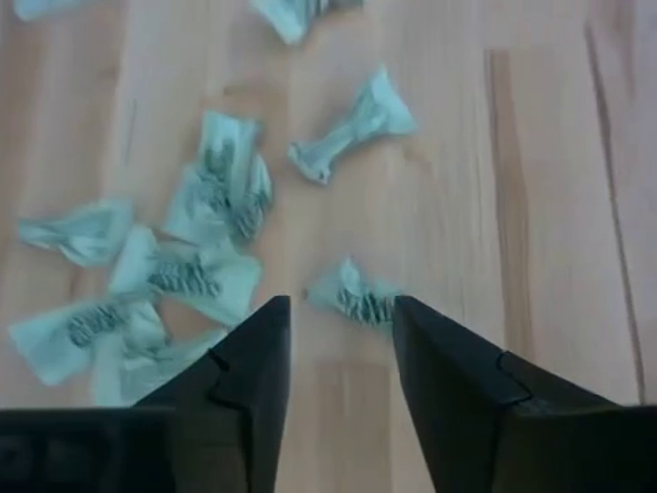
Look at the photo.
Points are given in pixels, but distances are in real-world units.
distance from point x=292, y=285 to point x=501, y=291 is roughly 82 millimeters
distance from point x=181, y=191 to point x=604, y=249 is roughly 174 millimeters
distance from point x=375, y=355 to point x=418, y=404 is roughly 83 millimeters
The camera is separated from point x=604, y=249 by 175 millimeters.
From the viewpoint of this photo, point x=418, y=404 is 92 millimeters away.
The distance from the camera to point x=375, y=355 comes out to 174 millimeters.
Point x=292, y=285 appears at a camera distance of 184 millimeters.
